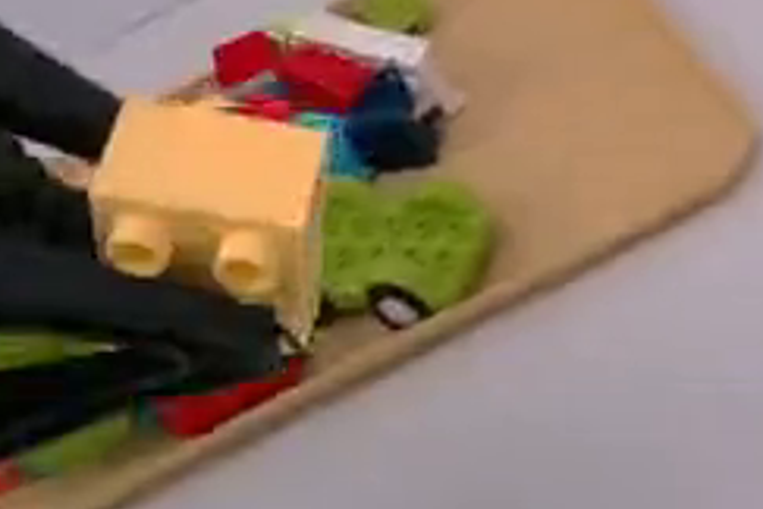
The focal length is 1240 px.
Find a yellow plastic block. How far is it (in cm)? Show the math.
Pixel: (208, 199)
Endpoints: (196, 282), (233, 113)
Size in pixels = √((233 - 196)² + (282 - 113)²) = 173 px
True size ≈ 2.6 cm
Depth = focal length · true size / size in pixels = 1240 · 2.6 / 173 = 18.6 cm
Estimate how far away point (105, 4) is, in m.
0.812
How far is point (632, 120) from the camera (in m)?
0.537
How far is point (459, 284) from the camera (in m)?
0.483
